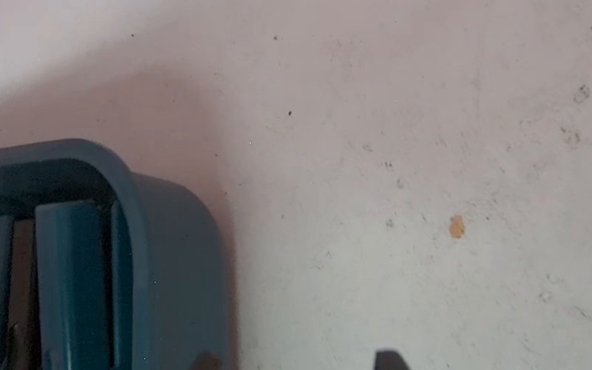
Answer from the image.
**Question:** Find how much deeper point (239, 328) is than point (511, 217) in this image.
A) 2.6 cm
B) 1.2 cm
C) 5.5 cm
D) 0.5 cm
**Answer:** C) 5.5 cm

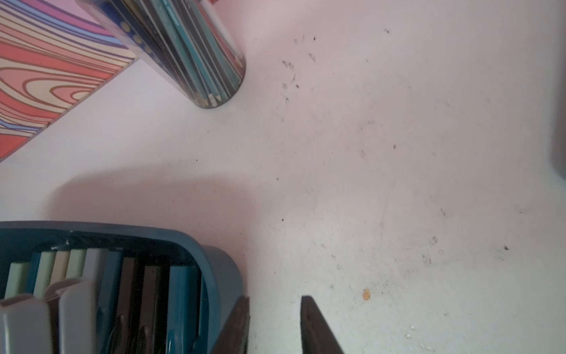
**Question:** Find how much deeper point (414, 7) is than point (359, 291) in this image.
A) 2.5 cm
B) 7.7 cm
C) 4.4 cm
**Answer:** C) 4.4 cm

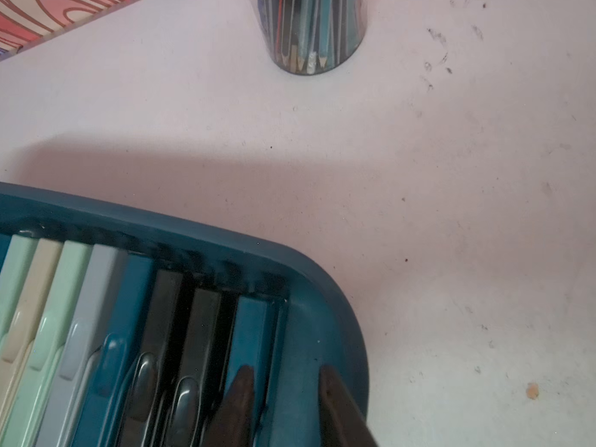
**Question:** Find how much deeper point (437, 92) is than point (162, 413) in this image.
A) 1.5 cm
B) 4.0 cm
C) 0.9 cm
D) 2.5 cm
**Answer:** B) 4.0 cm

